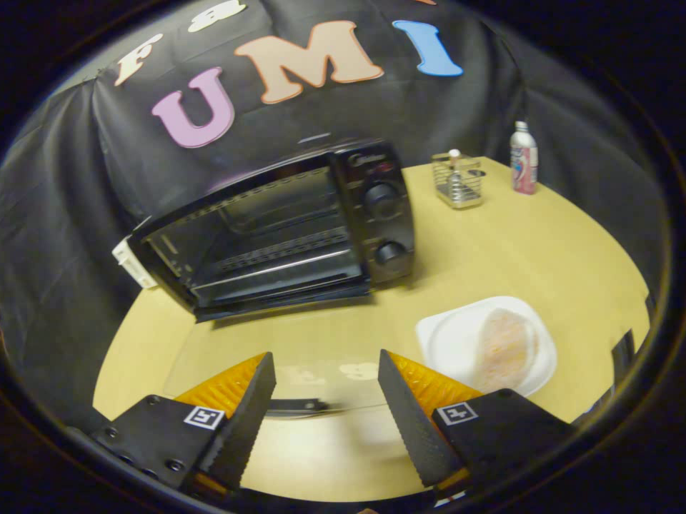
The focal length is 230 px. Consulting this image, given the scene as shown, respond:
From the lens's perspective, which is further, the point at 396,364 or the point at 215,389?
the point at 396,364

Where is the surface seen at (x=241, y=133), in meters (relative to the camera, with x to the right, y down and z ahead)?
(-0.294, -0.426, 0.557)

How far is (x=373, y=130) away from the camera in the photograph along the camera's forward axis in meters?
0.585

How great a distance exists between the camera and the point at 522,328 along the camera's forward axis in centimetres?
18.9

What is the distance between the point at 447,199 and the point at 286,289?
14.48 inches

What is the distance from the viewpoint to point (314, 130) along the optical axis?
1.889 ft

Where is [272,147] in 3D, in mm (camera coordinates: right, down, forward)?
(-203, -377, 603)

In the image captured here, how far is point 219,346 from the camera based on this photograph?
10.65 inches

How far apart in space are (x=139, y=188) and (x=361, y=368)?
3.236ft

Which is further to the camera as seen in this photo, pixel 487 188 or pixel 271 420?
pixel 487 188

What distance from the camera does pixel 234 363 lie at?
9.55 inches

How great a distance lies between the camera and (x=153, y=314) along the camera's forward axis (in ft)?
1.219

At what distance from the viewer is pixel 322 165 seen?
19.0cm

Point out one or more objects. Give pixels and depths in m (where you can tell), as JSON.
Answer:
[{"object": "toaster oven", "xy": [282, 228]}, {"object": "bottle", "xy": [523, 158]}, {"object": "tan table", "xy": [510, 250], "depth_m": 0.298}, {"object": "white plate", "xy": [446, 343], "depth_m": 0.207}, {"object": "food", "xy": [503, 346], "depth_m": 0.178}, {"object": "small wire basket", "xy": [457, 179]}]

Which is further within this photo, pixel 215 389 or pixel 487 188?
pixel 487 188

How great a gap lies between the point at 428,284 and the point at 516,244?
183 mm

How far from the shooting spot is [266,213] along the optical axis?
459 millimetres

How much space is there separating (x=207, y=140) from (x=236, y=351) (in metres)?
0.695
